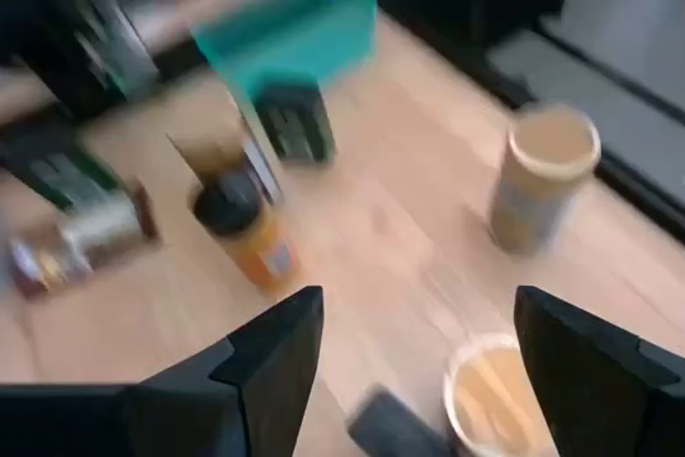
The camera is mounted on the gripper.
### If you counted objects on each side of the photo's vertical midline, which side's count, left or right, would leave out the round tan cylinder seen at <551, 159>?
left

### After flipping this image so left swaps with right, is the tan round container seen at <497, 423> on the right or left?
left

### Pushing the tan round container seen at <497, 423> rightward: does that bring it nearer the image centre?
no

